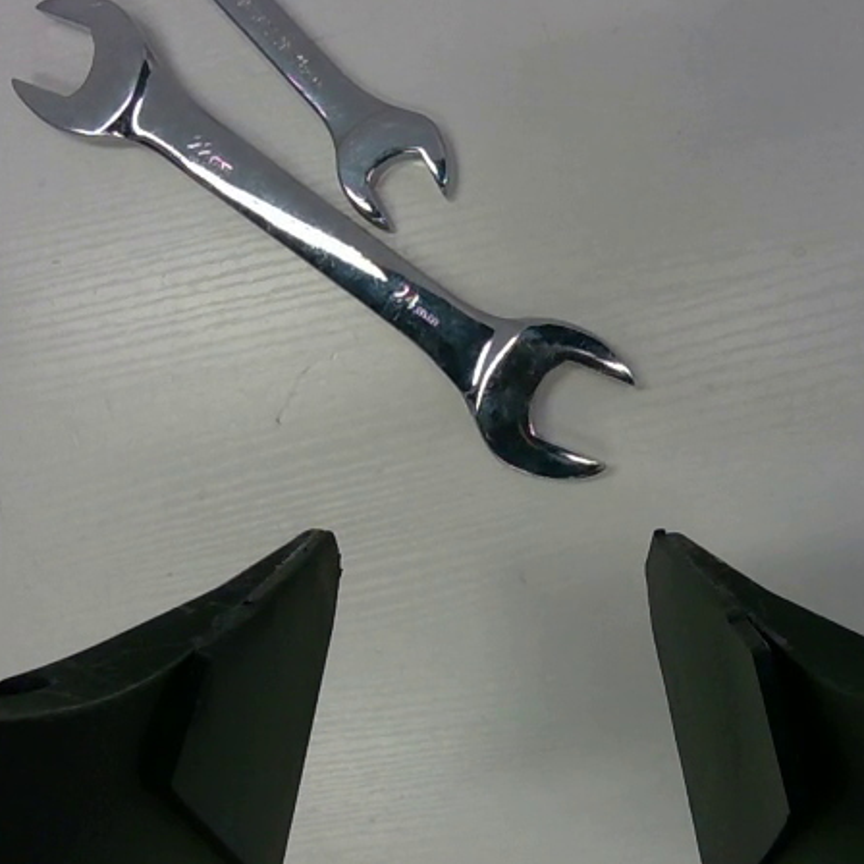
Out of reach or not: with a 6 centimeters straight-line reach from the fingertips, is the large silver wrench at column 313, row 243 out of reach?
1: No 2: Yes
2
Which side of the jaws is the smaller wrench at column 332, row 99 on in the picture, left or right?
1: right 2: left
2
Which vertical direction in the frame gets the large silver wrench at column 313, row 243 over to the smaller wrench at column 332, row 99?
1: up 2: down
1
